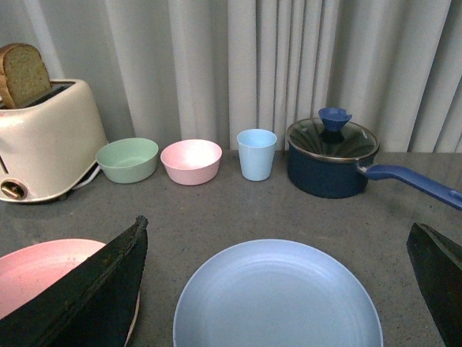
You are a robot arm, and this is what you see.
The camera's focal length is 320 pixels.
Operator: distance left right from fingers to the pink plate at (37,271)?
Robot: 28.1 cm left
Operator: How much does the wrist need to advance for the fingertips to be even with the pink plate at (37,271)?
Robot: 19.8 cm
Operator: Give the vertical distance between the gripper's pointing direction and the pink plate at (37,271) in the hand-mounted camera view.
Robot: 25.3 cm down
Operator: What left-right and up-down translation of the end effector aligns it with the light blue plate at (277,299), leaving depth alone?
Robot: 2.5 cm right / 26.9 cm down
Operator: How far past the fingertips, in the pointing direction, is the light blue plate at (277,299)?
Robot: 17.1 cm
Operator: Tell me the sideways offset of the long handle relative to the end effector.
Robot: 23.9 cm right
